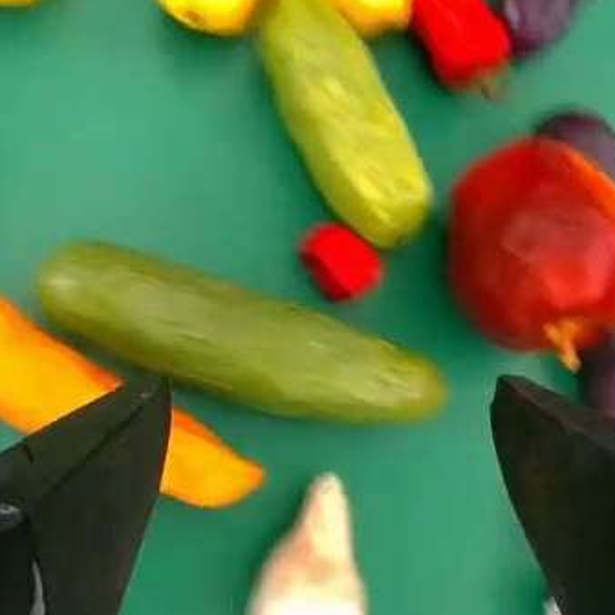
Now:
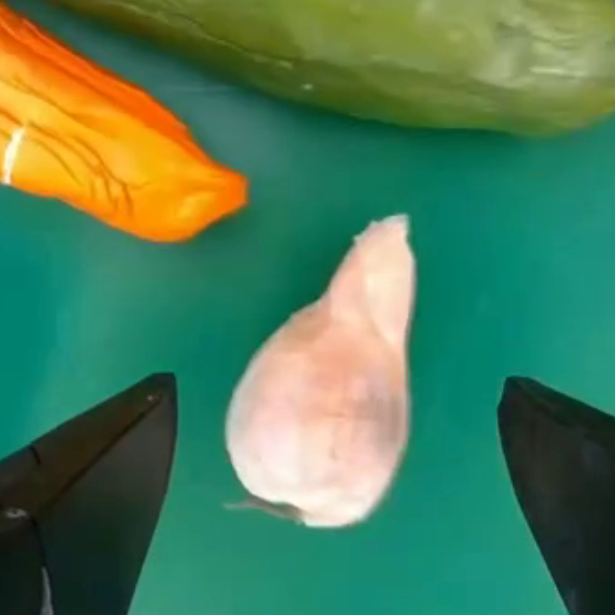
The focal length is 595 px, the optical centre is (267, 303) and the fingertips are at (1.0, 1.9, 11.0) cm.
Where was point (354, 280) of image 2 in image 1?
[316, 515]
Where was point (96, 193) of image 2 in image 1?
[179, 483]
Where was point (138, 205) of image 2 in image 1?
[200, 487]
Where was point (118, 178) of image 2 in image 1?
[189, 472]
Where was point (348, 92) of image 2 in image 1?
[302, 412]
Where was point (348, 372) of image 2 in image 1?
[326, 574]
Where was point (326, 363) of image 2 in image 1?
[311, 570]
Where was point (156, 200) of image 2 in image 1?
[210, 483]
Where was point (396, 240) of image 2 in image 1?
[335, 489]
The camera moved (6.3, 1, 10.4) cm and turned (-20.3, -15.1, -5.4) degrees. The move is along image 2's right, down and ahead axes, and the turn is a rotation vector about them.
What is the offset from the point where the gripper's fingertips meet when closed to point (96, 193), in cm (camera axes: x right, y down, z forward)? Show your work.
Same point in image 1: (179, 483)
Lens distortion: small
With the camera's turn undone = (179, 483) rotated by (20.3, 15.1, 5.4) degrees = (333, 264)
Parallax in x = 333 - 96 = 237 px
Pixels from centre = 333 - 267 = 66 px
Depth = (focal length · move right - pixels from centre · move ahead) / parallax = (595 · 6.3 - 66 · 10.4) / 237 = (3748.5 - 686.4) / 237 = 3062.1 / 237 = 12.9 cm
Right of the camera = (x - centre x) · depth / focal length = (96 - 267) · 12.9 / 595 = -3.7 cm
Down from the camera = (y - centre y) · depth / focal length = (193 - 303) · 12.9 / 595 = -2.4 cm
Offset = (right, down, depth) - fingertips = (-3.7, -2.4, 12.9) - (1.0, 1.9, 11.0) = (-4.7, -4.3, 1.9) cm
Between the fingers? no
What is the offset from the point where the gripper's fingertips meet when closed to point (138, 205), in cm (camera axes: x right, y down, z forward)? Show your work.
Same point in image 1: (200, 487)
Lens distortion: small
With the camera's turn undone = (200, 487) rotated by (20.3, 15.1, 5.4) degrees = (352, 271)
Parallax in x = 352 - 138 = 214 px
Pixels from centre = 352 - 267 = 85 px
Depth = (focal length · move right - pixels from centre · move ahead) / parallax = (595 · 6.3 - 85 · 10.4) / 214 = (3748.5 - 884) / 214 = 2864.5 / 214 = 13.4 cm
Right of the camera = (x - centre x) · depth / focal length = (138 - 267) · 13.4 / 595 = -2.9 cm
Down from the camera = (y - centre y) · depth / focal length = (205 - 303) · 13.4 / 595 = -2.2 cm
Offset = (right, down, depth) - fingertips = (-2.9, -2.2, 13.4) - (1.0, 1.9, 11.0) = (-3.9, -4.1, 2.4) cm
Between the fingers? no
